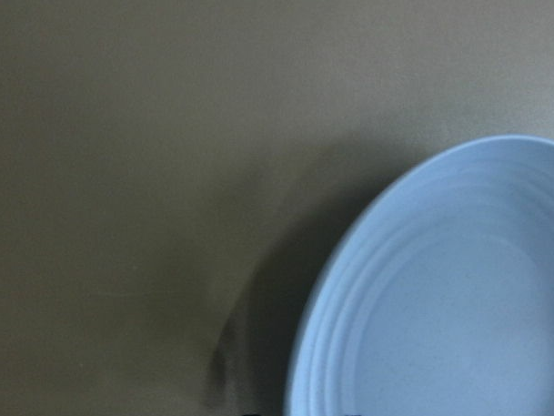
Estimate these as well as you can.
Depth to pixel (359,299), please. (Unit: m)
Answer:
Roughly 0.203 meters from the viewpoint.
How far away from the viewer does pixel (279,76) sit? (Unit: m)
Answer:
Depth: 0.211 meters.
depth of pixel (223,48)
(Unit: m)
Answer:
Roughly 0.202 meters.
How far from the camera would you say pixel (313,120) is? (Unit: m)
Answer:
Maybe 0.216 meters.
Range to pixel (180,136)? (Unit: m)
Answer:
It's roughly 0.196 meters from the lens.
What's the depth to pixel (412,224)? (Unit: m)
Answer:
Somewhere near 0.209 meters.
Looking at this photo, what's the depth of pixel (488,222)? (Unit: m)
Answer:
I'd say 0.227 meters.
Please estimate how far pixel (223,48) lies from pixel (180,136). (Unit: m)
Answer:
Around 0.047 meters.
